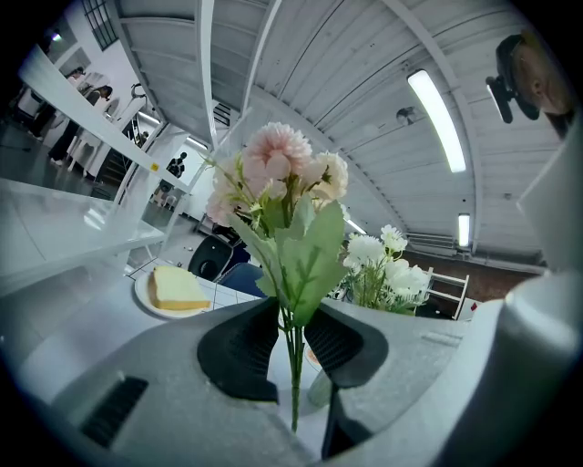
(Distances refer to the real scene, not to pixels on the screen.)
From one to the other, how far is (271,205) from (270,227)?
18 millimetres

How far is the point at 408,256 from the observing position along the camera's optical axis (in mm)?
3489

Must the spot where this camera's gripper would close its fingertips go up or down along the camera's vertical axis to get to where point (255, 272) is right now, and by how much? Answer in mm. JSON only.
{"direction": "down", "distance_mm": 153}

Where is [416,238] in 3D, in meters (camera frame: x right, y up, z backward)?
(3.556, -0.237, -3.115)

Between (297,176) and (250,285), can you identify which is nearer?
(297,176)

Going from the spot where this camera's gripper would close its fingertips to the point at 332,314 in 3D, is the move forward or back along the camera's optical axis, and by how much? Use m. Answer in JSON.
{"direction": "back", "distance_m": 0.035}

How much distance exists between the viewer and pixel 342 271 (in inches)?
3.17

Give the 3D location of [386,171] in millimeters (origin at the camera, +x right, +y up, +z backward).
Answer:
(1716, 1054, -2088)

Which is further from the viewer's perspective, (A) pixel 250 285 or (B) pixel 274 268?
(A) pixel 250 285

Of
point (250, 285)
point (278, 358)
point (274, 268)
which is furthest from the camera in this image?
point (250, 285)

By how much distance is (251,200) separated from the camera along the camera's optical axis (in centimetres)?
11.2

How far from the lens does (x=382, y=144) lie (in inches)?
65.16

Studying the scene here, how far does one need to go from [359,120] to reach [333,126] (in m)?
0.426

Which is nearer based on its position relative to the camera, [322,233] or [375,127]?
[322,233]

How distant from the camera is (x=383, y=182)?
237.7 cm

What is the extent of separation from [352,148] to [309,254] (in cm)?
262.7

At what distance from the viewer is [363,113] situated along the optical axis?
1.370 metres

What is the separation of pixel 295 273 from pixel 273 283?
2.4 cm

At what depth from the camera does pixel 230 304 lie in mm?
339

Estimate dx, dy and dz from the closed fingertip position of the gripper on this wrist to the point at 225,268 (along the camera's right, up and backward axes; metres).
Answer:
(-0.600, -0.291, -1.029)

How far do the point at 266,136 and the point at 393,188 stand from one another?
3.153m

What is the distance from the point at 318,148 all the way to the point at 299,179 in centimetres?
280.9

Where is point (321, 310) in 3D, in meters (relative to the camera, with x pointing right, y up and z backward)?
(0.020, -0.054, -0.083)

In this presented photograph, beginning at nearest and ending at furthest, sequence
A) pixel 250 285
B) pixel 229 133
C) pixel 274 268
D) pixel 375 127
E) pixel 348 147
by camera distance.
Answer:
pixel 274 268 → pixel 250 285 → pixel 229 133 → pixel 375 127 → pixel 348 147

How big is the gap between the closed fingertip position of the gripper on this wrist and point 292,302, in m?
0.021

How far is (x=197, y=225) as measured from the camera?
149.37 inches

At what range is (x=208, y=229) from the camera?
3.807 metres
